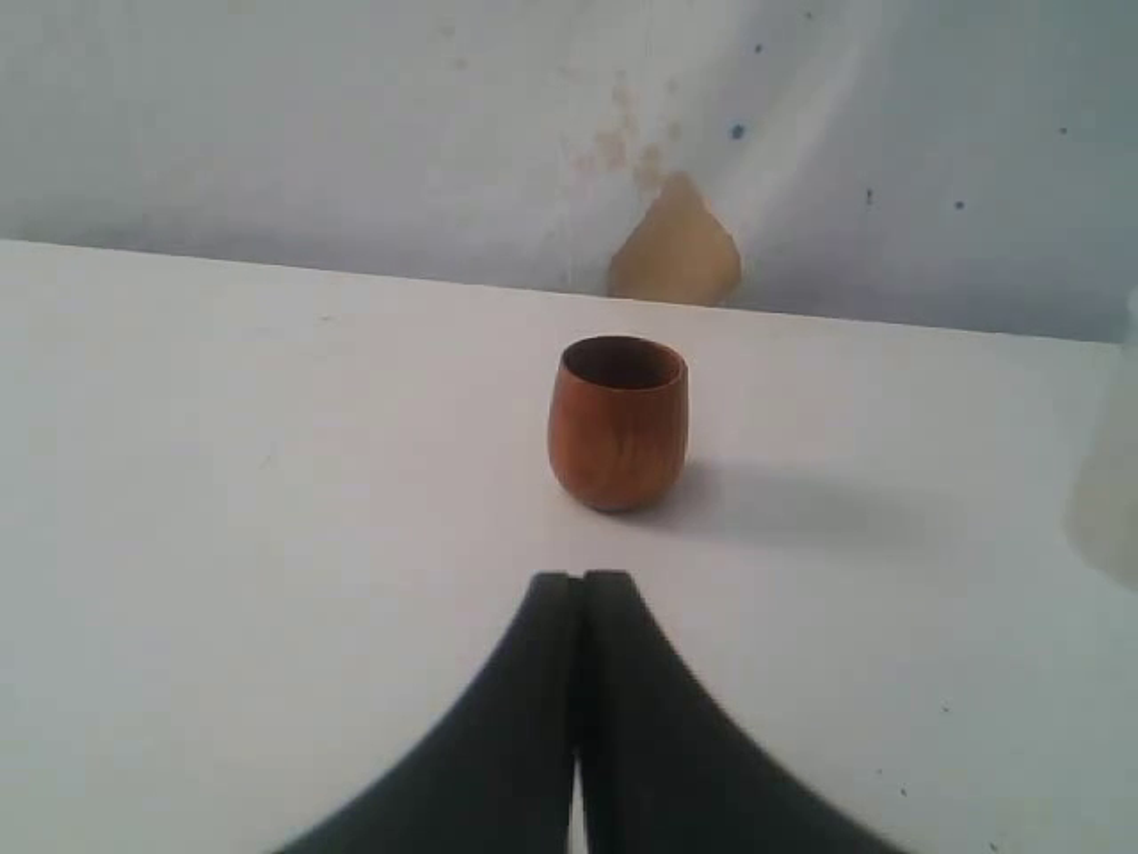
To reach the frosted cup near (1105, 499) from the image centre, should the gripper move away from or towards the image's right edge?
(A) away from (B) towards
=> (B) towards
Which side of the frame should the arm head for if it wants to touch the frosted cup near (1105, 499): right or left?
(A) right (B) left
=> (A) right
